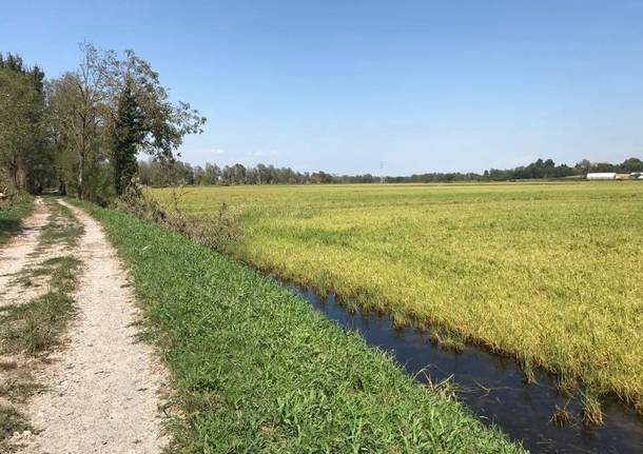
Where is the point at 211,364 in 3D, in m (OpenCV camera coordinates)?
(-1.34, 1.68, 5.90)

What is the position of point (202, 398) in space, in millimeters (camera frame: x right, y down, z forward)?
(-1260, 1825, 5160)

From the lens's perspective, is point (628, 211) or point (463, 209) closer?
point (628, 211)

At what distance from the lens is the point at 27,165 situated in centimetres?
5884

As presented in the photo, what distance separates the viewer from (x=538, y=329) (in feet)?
30.6

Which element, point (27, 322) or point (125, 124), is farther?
point (125, 124)

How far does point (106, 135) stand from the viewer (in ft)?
133

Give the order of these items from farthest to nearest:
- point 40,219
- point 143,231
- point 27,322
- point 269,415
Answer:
1. point 40,219
2. point 143,231
3. point 27,322
4. point 269,415

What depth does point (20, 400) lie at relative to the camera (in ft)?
17.7

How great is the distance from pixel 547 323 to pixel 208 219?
20183 millimetres

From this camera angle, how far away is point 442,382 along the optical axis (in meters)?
7.16

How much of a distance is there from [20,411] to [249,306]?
13.0ft

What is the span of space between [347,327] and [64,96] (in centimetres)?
4776

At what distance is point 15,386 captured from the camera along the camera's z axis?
225 inches

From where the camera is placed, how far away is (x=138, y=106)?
38781 mm

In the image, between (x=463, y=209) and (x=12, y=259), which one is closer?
(x=12, y=259)

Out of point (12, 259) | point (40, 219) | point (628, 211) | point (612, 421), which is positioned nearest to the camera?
point (612, 421)

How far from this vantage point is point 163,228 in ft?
75.6

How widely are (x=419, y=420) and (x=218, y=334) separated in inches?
132

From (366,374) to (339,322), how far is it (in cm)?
539

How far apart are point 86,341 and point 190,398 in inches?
126

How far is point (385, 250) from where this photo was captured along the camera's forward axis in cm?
1934

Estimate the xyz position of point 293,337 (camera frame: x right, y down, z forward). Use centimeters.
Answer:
(-40, 160, 704)
